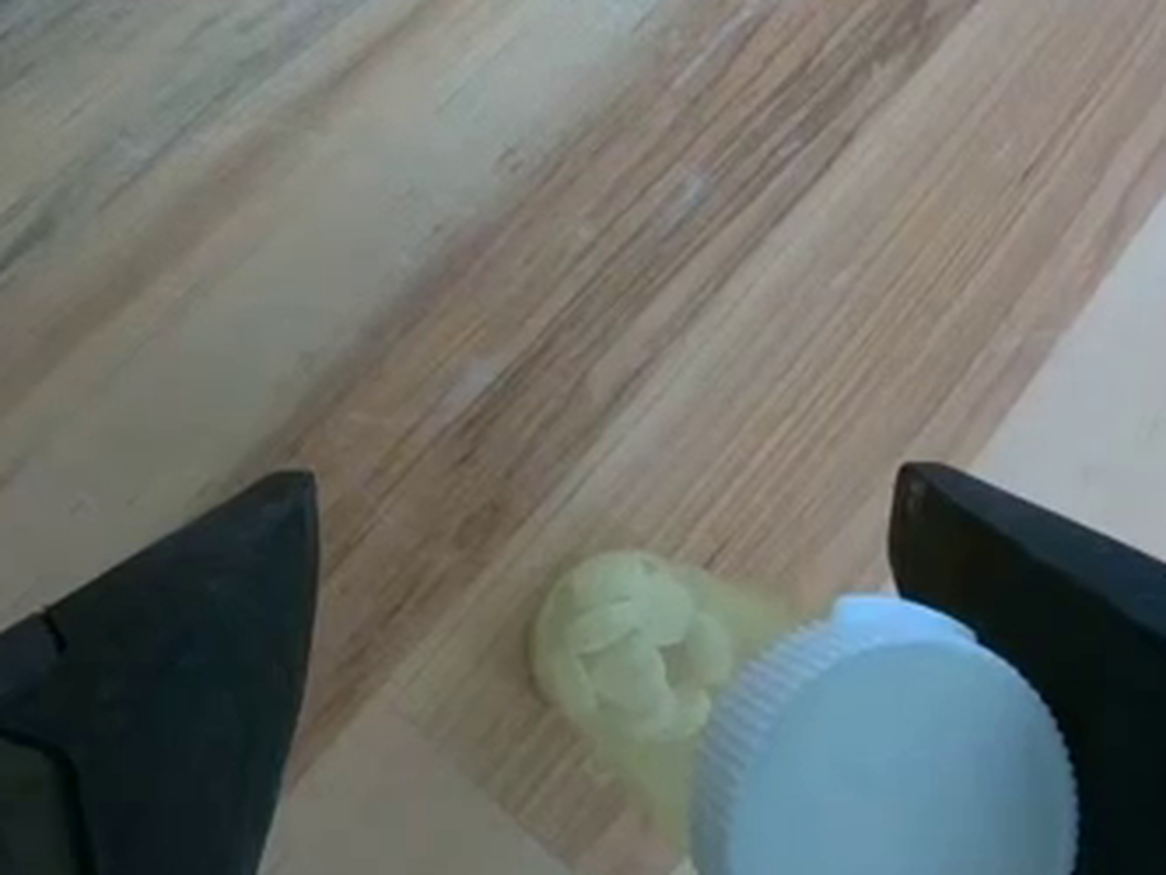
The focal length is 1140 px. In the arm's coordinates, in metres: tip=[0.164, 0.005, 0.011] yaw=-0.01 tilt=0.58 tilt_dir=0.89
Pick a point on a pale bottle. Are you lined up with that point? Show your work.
Pale bottle: pixel (894, 775)
Going straight down, the gripper lands at: (512, 504)
Error right in the picture ~ -0.001 m
Error up in the picture ~ -0.013 m
Picture right, in the arm's axes = (cos(yaw), sin(yaw)) = (cos(-0.01), sin(-0.01)) = (1.000, -0.010)
Picture up, in the arm's axes = (-sin(yaw), cos(yaw)) = (0.010, 1.000)
Move = error right * picture right + error up * picture up = -0.001 * (1.000, -0.010) + (-0.013) * (0.010, 1.000) = (-0.001, -0.013) m
New position = tip + move = (0.164, 0.005) + (-0.001, -0.013) = (0.163, -0.008) m
Distance to move = sqrt((-0.001)**2 + (-0.013)**2) = 0.013 m
Lined up (within 0.02 m)? 0.013 < 0.02, so yes
